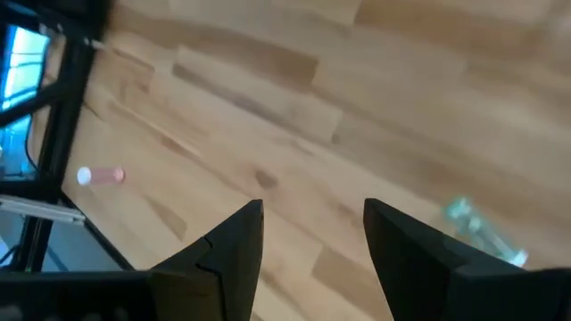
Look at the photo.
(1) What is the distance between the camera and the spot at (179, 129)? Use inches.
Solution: 16.5 inches
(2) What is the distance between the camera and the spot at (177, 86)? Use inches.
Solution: 16.7 inches
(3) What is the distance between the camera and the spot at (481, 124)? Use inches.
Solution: 9.6 inches
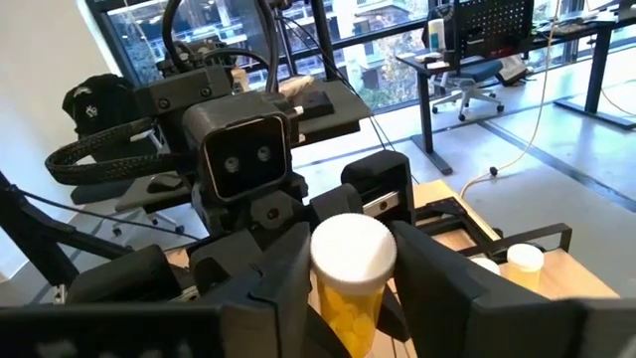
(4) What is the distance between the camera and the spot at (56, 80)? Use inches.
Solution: 107.6 inches
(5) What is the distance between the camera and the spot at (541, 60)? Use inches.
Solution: 134.9 inches
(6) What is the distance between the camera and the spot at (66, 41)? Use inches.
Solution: 108.3 inches
